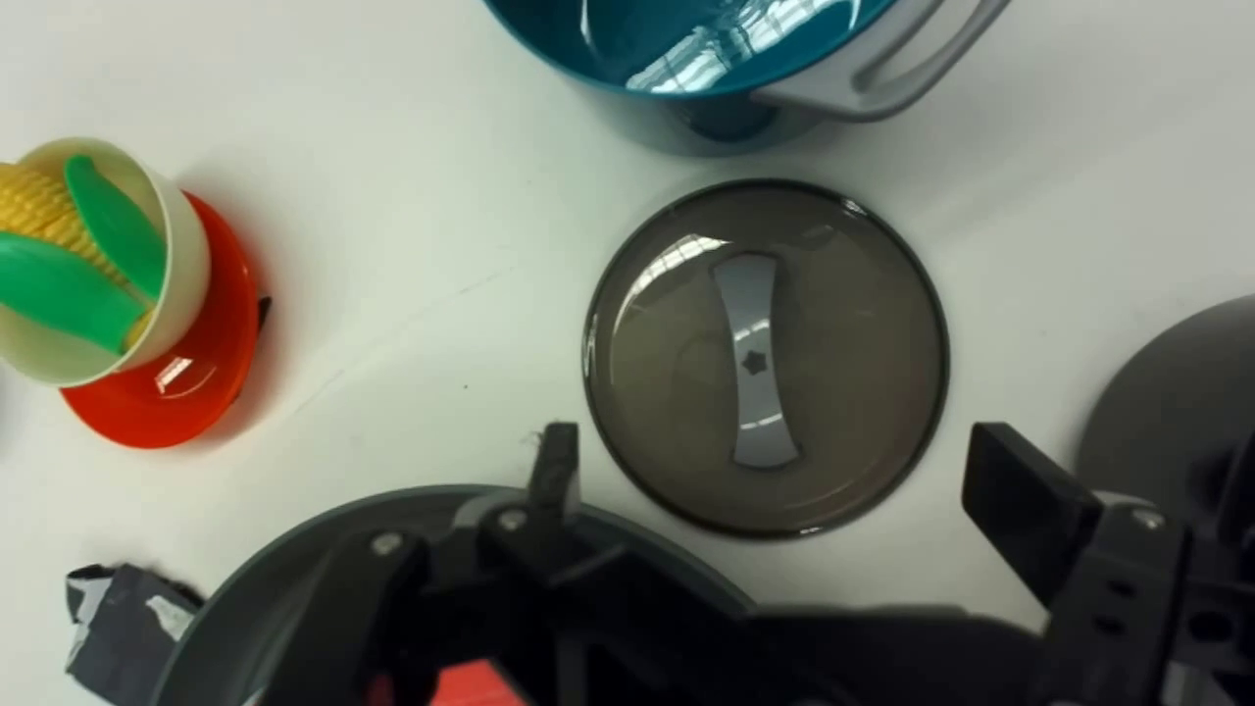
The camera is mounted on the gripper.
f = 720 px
1. Do you know how wide the lid located at (765, 344) is?
11.1 centimetres
